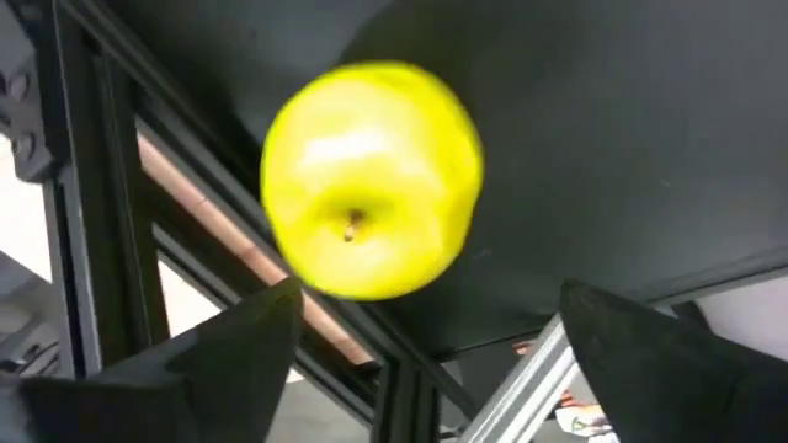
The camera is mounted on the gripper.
is the green apple at (371, 166) left of the jaws
Yes or no?
yes
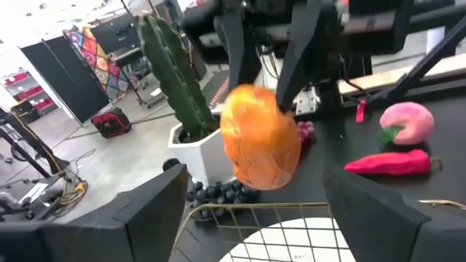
is the green leaf at (390, 132) left of the jaws
Yes or no?
no
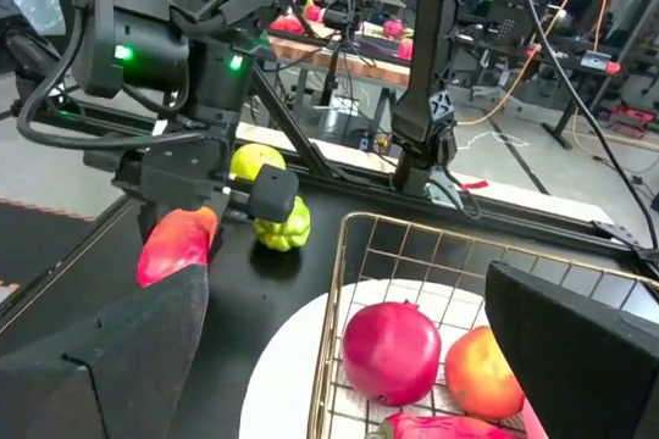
is the pomegranate at (389, 337) left of the jaws
Yes or no?
no
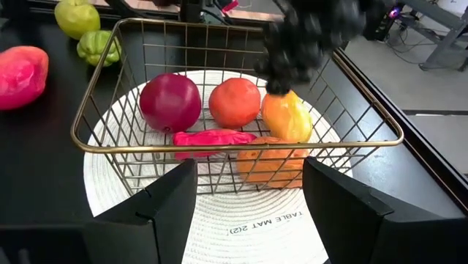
is the red apple at (23, 59) left of the jaws
Yes or no?
yes
